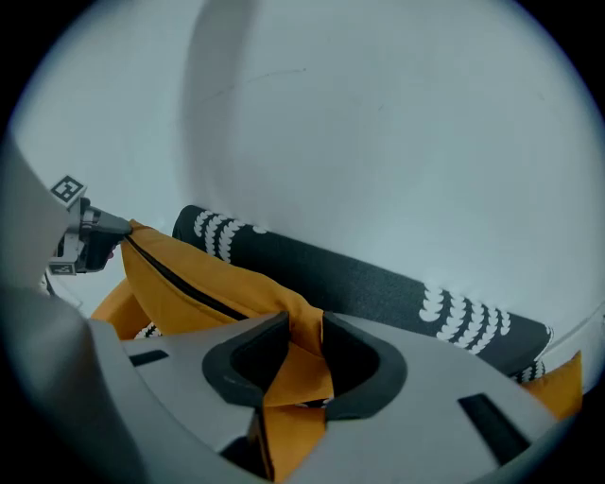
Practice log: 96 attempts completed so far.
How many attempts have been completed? So far, 96 attempts have been completed.
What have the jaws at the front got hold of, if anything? Orange-yellow fabric
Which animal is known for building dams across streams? The beaver
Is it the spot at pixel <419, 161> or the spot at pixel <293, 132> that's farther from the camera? the spot at pixel <293, 132>
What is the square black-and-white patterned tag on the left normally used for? It is normally used as a visual marker that lets a camera track position and orientation.
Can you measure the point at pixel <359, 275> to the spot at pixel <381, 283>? roughly 4.2 cm
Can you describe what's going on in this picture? A round, wide-angle view shows gripper jaws closed around orange-yellow fabric, with another gripping device at the fabric's far end on the left. Behind it lies a long dark item decorated with white leaf-like marks. Everything is set against a plain pale surface.
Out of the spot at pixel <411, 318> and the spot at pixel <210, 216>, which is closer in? the spot at pixel <411, 318>
